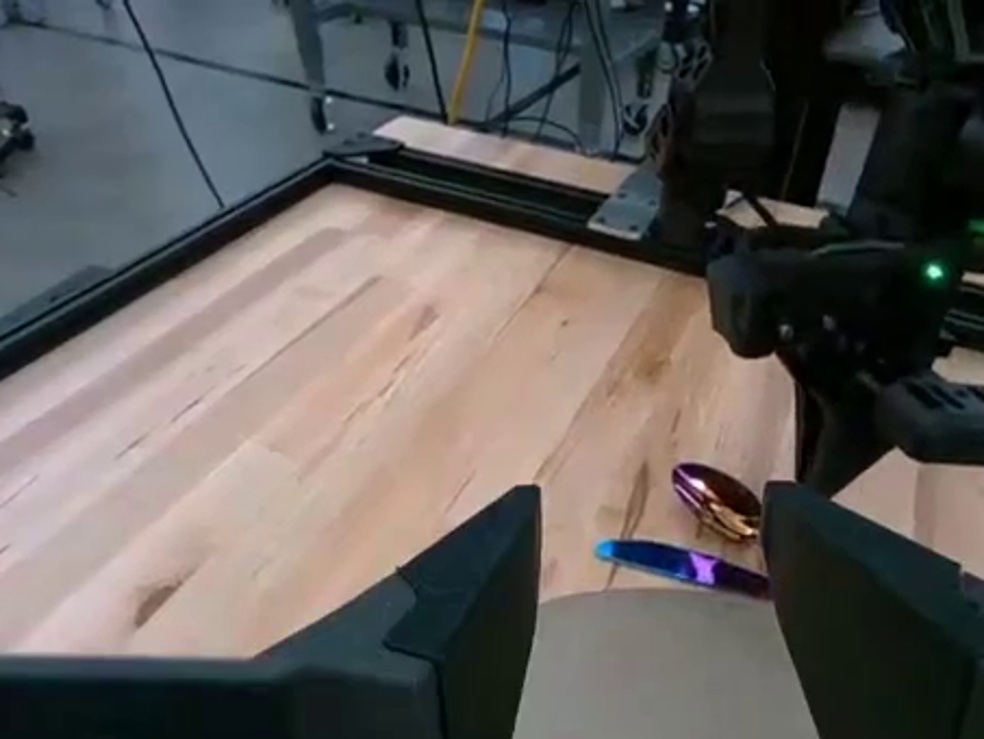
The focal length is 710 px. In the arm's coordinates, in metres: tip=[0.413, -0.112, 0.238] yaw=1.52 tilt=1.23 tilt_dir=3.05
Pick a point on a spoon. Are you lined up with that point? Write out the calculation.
Spoon: pixel (726, 507)
Where the gripper would land if it went straight down: below the picture
Offset right in the picture ≈ 0.090 m
Offset up in the picture ≈ 0.207 m
Picture right, in the arm's axes = (cos(yaw), sin(yaw)) = (cos(1.52), sin(1.52)) = (0.051, 0.999)
Picture up, in the arm's axes = (-sin(yaw), cos(yaw)) = (-0.999, 0.051)
Move = offset right * picture right + offset up * picture up = 0.090 * (0.051, 0.999) + 0.207 * (-0.999, 0.051) = (-0.202, 0.100) m
Goal = tip + move = (0.413, -0.112) + (-0.202, 0.100) = (0.211, -0.012) m
Length of the move = sqrt((-0.202)^2 + 0.100^2) = 0.225 m
Lined up (within 0.02 m)? 0.225 >= 0.02, so no
